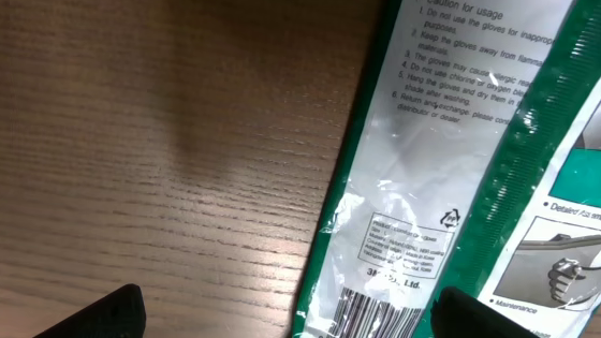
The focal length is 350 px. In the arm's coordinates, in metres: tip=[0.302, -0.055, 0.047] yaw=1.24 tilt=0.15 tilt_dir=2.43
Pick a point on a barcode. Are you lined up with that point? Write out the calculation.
Barcode: pixel (374, 326)
Where the gripper would land: (277, 218)
Offset right in the picture ≈ 0.043 m
Offset up in the picture ≈ -0.050 m
Picture right, in the arm's axes = (cos(yaw), sin(yaw)) = (cos(1.24), sin(1.24)) = (0.325, 0.946)
Picture up, in the arm's axes = (-sin(yaw), cos(yaw)) = (-0.946, 0.325)
Move = offset right * picture right + offset up * picture up = 0.043 * (0.325, 0.946) + (-0.050) * (-0.946, 0.325) = (0.061, 0.024) m
Target = tip + move = (0.302, -0.055) + (0.061, 0.024) = (0.363, -0.031) m
Distance to move = sqrt(0.061^2 + 0.024^2) = 0.066 m
Lined up (within 0.02 m)? 0.066 >= 0.02, so no
